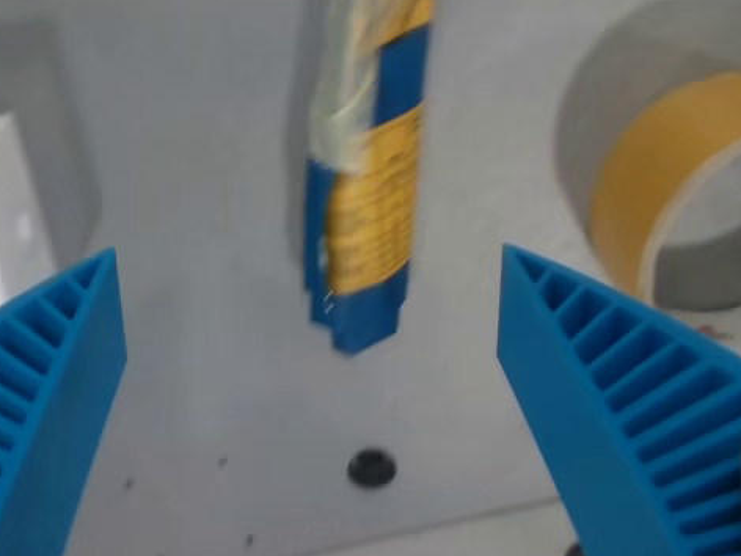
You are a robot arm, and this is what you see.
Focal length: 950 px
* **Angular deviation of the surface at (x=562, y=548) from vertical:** 90°
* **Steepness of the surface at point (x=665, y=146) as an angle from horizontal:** 89°
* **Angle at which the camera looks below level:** 65°
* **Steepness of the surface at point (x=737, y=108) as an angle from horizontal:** 89°
